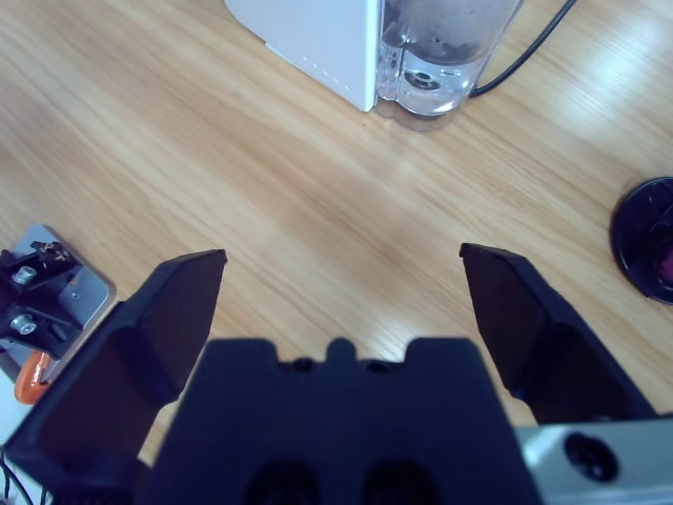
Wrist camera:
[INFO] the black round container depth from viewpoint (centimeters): 25.7
